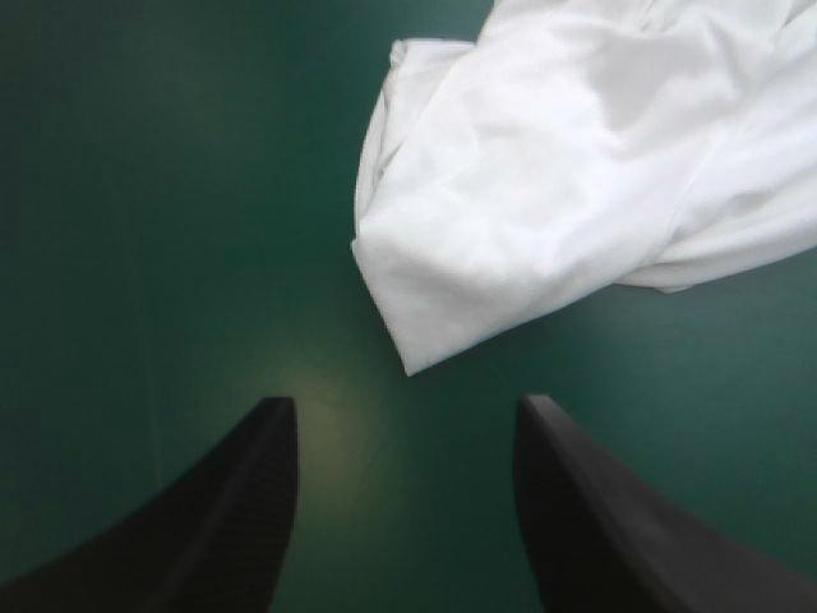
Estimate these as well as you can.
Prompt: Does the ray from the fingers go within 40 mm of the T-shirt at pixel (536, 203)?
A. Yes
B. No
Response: B. No

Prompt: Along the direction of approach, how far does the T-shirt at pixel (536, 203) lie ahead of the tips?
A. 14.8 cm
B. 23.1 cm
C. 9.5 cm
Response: A. 14.8 cm

